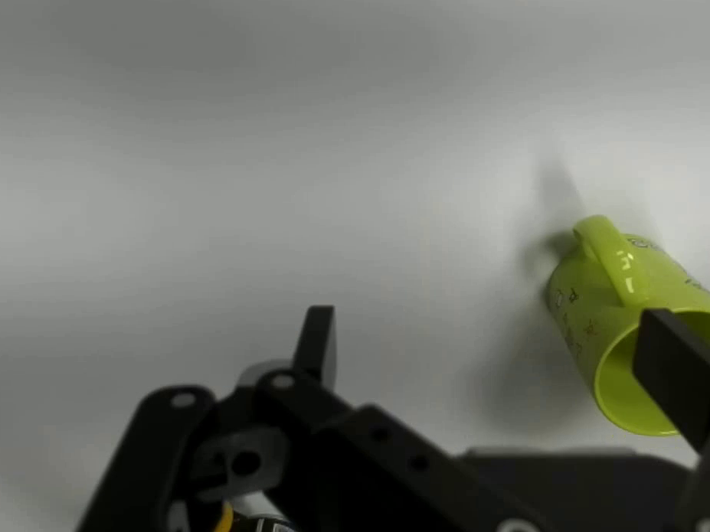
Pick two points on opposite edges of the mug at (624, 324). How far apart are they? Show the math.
True size ~ 7.9 cm
Edge pixels: (578, 367), (684, 270)
Size in pixels = sqrt((684 - 578)**2 + (367 - 270)**2) = 144 px
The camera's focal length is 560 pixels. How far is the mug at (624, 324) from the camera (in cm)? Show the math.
Depth = focal length * true size / size in pixels = 560 * 7.9 / 144 = 30.7 cm
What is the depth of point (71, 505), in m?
0.48
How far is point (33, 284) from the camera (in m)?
0.38
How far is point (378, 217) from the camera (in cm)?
35.8
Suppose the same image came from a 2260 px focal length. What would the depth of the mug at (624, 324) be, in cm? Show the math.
Depth = focal length * true size / size in pixels = 2260 * 7.9 / 144 = 124.0 cm
